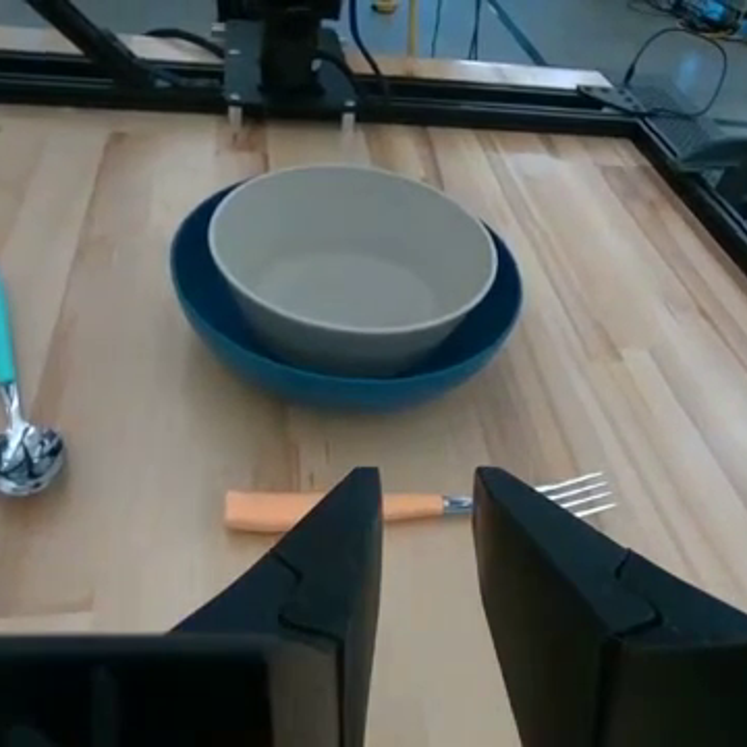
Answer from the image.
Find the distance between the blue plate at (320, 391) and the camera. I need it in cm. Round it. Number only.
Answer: 36
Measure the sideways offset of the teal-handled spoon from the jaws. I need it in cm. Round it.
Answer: left 18
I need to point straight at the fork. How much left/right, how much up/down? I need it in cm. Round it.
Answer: left 7 and down 12
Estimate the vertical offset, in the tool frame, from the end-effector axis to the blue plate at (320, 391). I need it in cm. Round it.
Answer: down 7
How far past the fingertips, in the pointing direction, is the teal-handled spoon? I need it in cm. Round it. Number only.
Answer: 20
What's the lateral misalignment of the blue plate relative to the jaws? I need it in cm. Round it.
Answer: left 4
